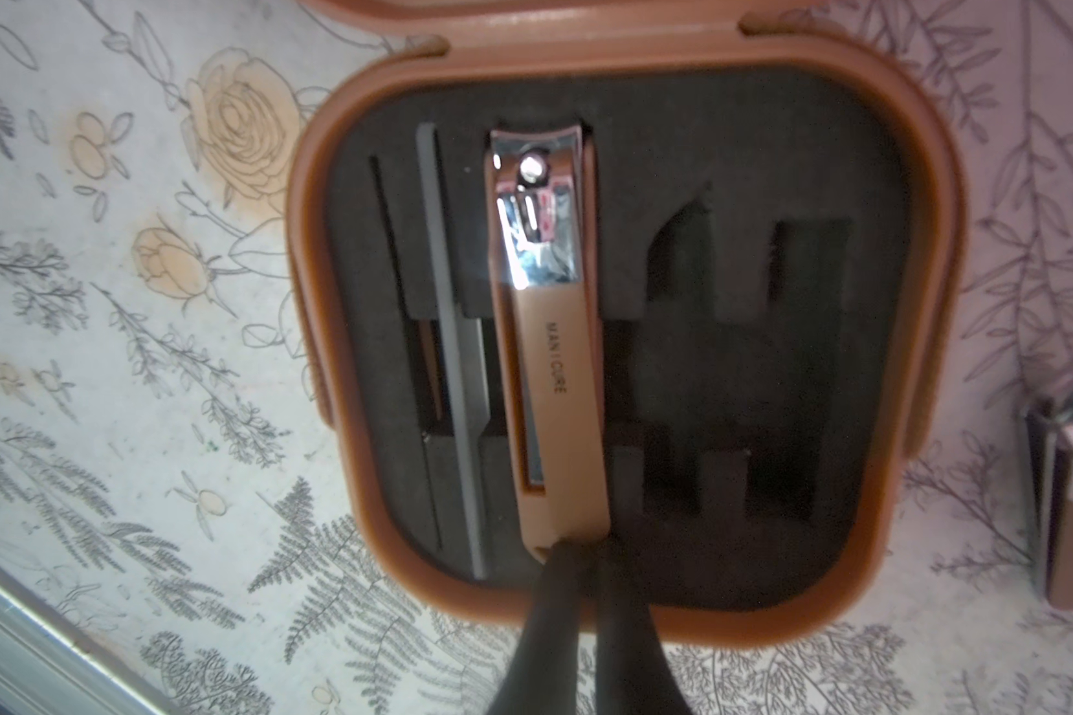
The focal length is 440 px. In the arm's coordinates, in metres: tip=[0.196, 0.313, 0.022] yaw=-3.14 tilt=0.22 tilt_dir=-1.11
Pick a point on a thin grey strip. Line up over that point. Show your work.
Thin grey strip: at (459, 331)
Going straight down, the gripper lands at: (587, 570)
Offset right in the picture ≈ -0.025 m
Offset up in the picture ≈ 0.050 m
Picture right, in the arm's axes = (cos(yaw), sin(yaw)) = (cos(-3.14), sin(-3.14)) = (-1.000, -0.002)
Picture up, in the arm's axes = (-sin(yaw), cos(yaw)) = (0.002, -1.000)
Move = offset right × picture right + offset up × picture up = -0.025 × (-1.000, -0.002) + 0.050 × (0.002, -1.000) = (0.025, -0.050) m
Target = tip + move = (0.196, 0.313) + (0.025, -0.050) = (0.221, 0.263) m
Length of the move = √(0.025² + (-0.050)²) = 0.056 m
Lined up to begin with (within 0.02 m)? 0.056 ≥ 0.02, so no
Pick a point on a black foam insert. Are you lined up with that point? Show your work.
Black foam insert: at (753, 209)
Going straight down, the gripper lands at: (587, 570)
Offset right in the picture ≈ 0.026 m
Offset up in the picture ≈ 0.072 m
Picture right, in the arm's axes = (cos(yaw), sin(yaw)) = (cos(-3.14), sin(-3.14)) = (-1.000, -0.002)
Picture up, in the arm's axes = (-sin(yaw), cos(yaw)) = (0.002, -1.000)
Move = offset right × picture right + offset up × picture up = 0.026 × (-1.000, -0.002) + 0.072 × (0.002, -1.000) = (-0.026, -0.072) m
Target = tip + move = (0.196, 0.313) + (-0.026, -0.072) = (0.170, 0.241) m
Length of the move = √((-0.026)² + (-0.072)²) = 0.077 m
Lined up (within 0.02 m)? 0.077 ≥ 0.02, so no
